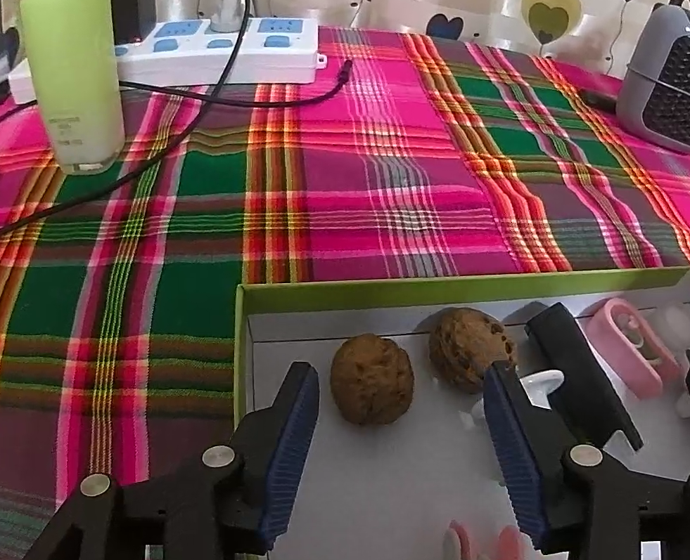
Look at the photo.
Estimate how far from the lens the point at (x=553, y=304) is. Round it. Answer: 0.15 m
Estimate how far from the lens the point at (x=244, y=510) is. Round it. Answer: 0.07 m
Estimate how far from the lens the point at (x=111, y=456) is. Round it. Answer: 0.13 m
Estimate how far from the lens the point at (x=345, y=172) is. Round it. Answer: 0.22 m
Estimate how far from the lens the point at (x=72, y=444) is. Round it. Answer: 0.13 m
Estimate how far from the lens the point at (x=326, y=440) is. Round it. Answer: 0.14 m
